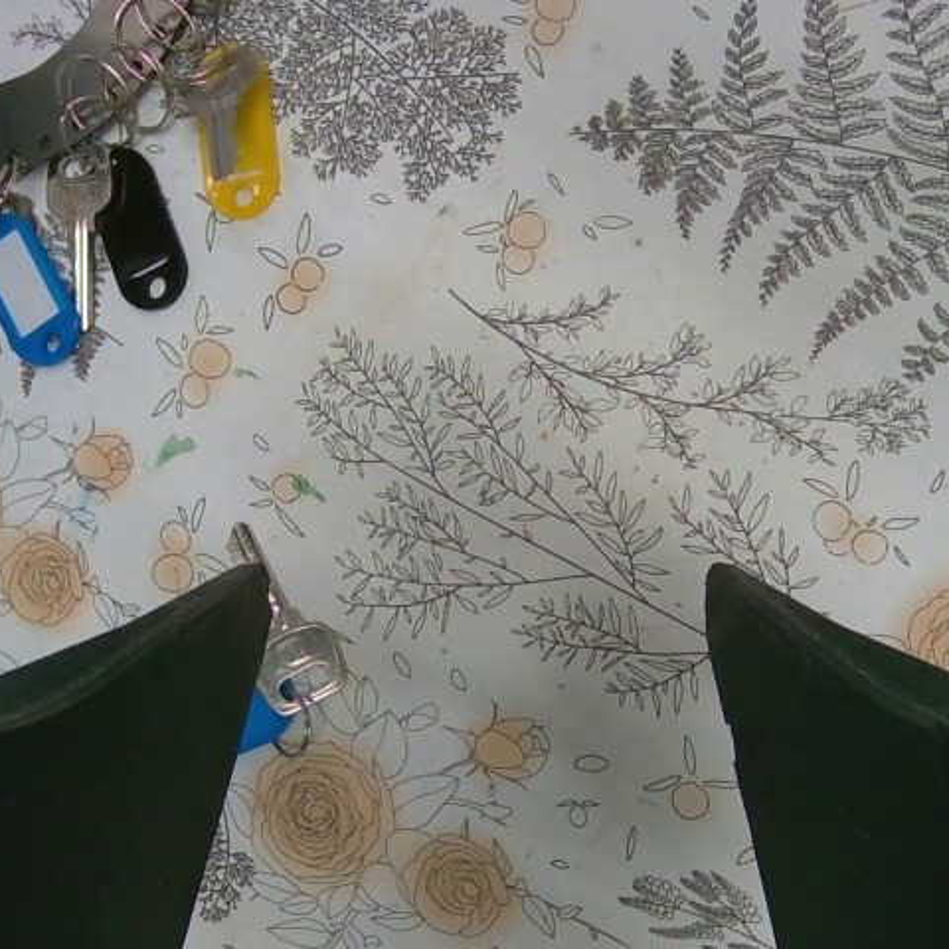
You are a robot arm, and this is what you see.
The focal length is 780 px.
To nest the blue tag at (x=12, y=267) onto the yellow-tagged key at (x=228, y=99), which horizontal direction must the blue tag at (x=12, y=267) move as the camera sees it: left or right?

right

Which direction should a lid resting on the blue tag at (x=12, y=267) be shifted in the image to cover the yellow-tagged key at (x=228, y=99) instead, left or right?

right

